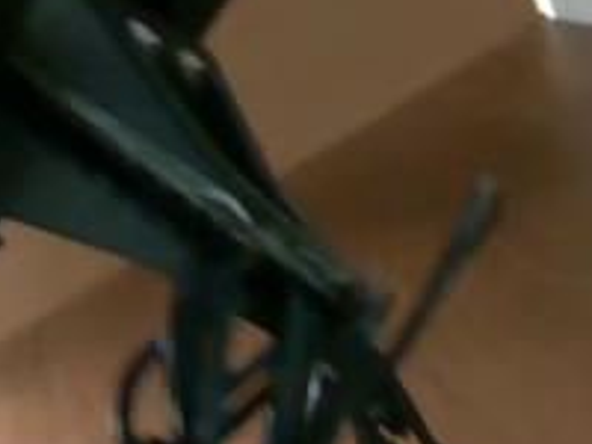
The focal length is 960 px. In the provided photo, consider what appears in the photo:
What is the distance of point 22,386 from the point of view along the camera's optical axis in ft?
2.914

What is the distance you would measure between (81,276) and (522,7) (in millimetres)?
562

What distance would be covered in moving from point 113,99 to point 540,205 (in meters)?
0.643

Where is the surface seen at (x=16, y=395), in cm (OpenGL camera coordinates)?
(-26.4, -16.3, -87.3)

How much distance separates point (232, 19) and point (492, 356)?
19.58 inches

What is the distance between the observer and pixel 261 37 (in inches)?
39.89

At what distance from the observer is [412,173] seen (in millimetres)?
926

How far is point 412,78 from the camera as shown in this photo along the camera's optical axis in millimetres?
1090

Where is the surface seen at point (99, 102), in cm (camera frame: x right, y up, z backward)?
(-3.6, 2.2, -17.4)

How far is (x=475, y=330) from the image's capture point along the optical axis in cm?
67.5

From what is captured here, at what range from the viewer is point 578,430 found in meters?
0.556

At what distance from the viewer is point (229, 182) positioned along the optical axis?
177mm

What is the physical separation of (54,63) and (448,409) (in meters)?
0.484

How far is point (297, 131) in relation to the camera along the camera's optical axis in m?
1.057

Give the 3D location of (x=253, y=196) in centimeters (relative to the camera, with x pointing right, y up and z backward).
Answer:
(-0.8, 0.4, -17.8)

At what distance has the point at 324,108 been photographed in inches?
41.81

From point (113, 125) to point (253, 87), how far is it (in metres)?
0.860
